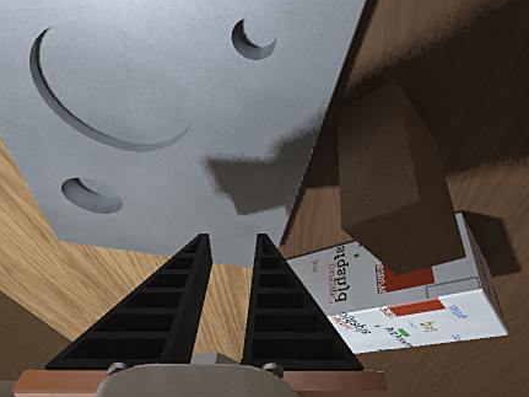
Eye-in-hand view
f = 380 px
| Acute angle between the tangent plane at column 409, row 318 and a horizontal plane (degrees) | 0 |
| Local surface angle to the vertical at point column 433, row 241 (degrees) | 90 |
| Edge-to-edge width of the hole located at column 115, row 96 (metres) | 0.049 |
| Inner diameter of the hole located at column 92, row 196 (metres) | 0.025 |
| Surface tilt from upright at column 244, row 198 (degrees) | 90 |
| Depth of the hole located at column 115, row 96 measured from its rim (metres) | 0.004 |
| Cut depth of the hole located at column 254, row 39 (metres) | 0.006 |
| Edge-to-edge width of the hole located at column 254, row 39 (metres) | 0.012 |
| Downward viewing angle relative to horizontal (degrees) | 37 |
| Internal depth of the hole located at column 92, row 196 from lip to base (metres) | 0.010 |
